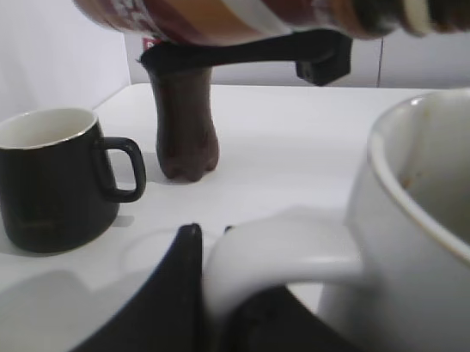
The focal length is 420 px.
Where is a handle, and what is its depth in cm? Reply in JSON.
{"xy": [109, 143], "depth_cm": 33.2}
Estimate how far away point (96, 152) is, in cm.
32.6
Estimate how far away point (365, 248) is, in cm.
8.4
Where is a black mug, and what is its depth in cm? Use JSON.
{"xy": [59, 196], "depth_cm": 30.9}
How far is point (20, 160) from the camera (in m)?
0.297
